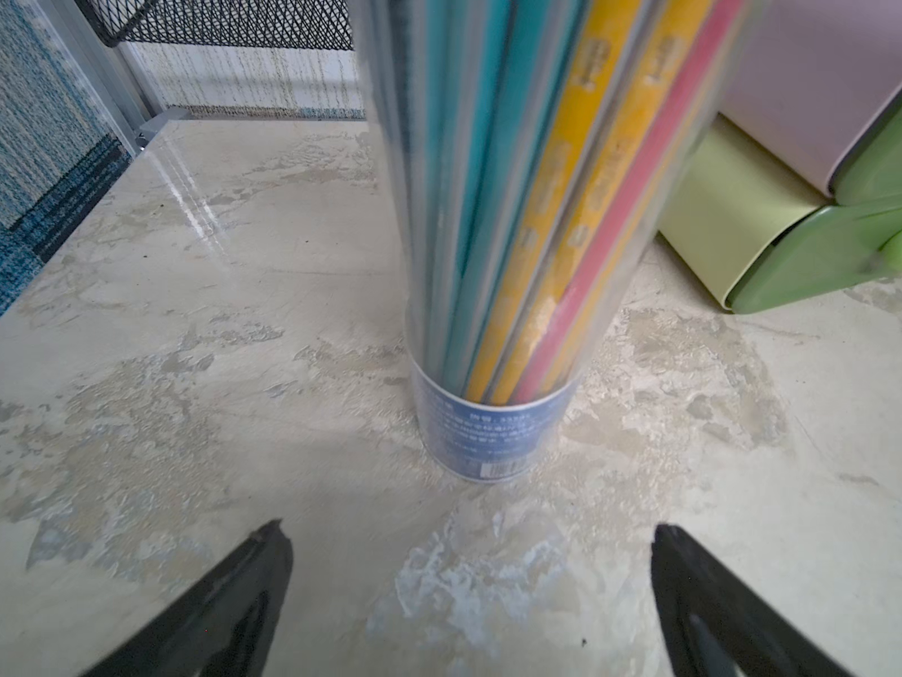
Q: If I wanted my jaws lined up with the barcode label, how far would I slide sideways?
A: 0.8 cm to the right.
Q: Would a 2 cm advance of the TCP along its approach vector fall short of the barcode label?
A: Yes.
